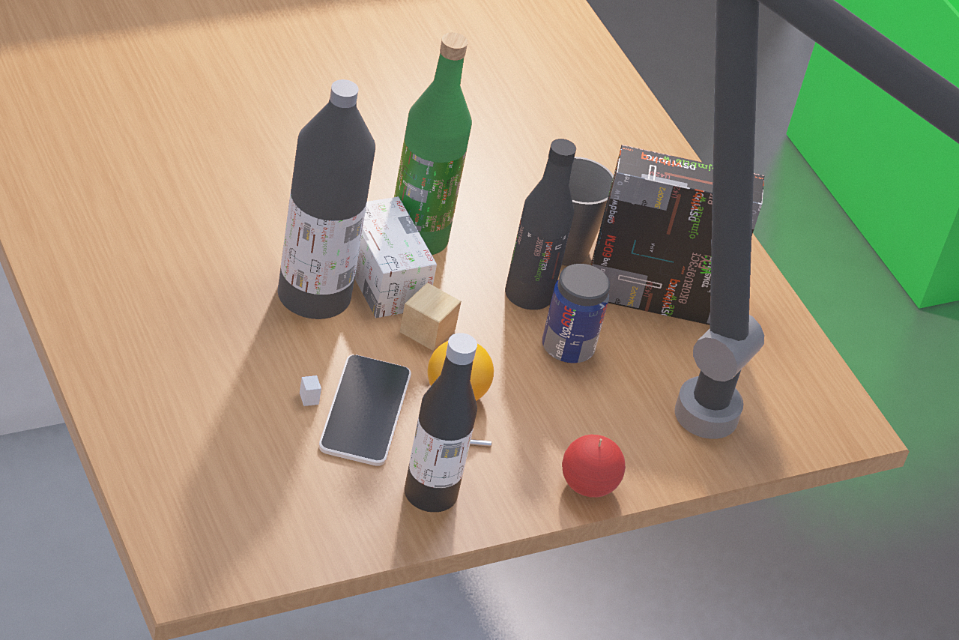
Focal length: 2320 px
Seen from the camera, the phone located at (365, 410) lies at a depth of 262 centimeters.
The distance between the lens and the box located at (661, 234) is 274 centimeters.
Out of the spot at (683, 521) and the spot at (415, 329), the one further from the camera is the spot at (683, 521).
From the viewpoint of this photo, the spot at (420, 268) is 271 centimeters away.
